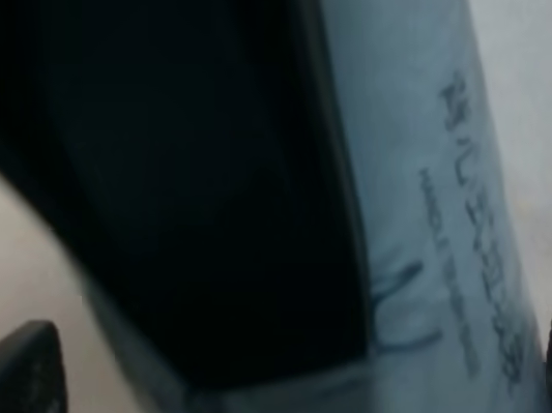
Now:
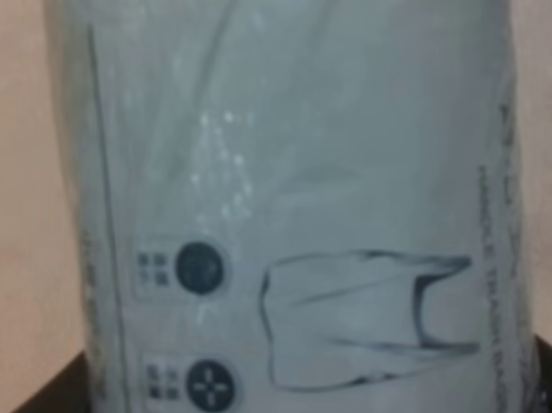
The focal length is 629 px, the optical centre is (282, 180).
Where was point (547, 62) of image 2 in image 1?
out of view
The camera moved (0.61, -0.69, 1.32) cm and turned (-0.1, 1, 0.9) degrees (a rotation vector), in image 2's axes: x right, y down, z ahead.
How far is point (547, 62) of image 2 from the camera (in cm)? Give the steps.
In image 1: out of view, so can't triangulate
Depth ≈ 35.8 cm
